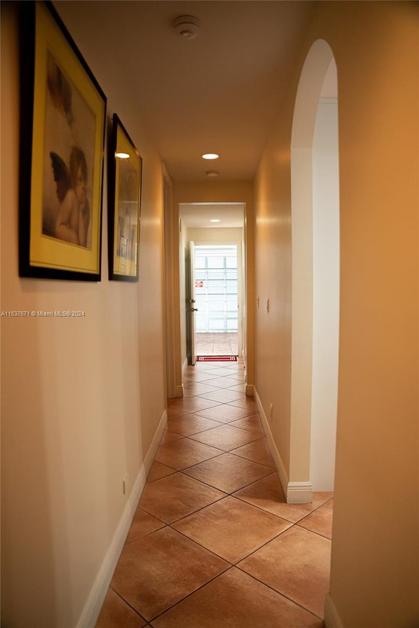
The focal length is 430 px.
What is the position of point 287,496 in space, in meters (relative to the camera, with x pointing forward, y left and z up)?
(2.73, -0.49, -1.15)

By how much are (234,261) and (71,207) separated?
10.8 metres

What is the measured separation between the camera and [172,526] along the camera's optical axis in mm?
2471

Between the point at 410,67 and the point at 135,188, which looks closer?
the point at 410,67

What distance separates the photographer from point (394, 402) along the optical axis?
110cm

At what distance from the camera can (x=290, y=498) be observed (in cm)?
272

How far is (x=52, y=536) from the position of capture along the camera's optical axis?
4.36 ft

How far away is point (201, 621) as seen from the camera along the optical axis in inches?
69.7

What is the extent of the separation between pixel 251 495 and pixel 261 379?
170 centimetres

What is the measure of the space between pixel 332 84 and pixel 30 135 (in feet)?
6.53

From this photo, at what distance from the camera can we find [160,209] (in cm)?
405

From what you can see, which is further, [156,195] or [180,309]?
[180,309]

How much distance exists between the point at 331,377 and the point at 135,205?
1625mm

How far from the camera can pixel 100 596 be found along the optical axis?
1.81 m

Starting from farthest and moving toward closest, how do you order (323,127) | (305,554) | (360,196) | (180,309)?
(180,309) > (323,127) > (305,554) > (360,196)

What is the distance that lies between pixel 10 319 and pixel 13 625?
30.0 inches

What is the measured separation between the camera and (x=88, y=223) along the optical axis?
63.9 inches

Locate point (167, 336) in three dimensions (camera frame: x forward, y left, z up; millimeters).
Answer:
(5152, 501, -268)

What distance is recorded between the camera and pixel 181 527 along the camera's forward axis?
2463 mm

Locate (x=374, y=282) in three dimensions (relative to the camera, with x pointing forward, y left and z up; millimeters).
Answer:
(1221, -465, 87)

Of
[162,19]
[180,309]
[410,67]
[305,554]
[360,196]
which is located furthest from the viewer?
[180,309]

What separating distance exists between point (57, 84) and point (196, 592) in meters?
2.06
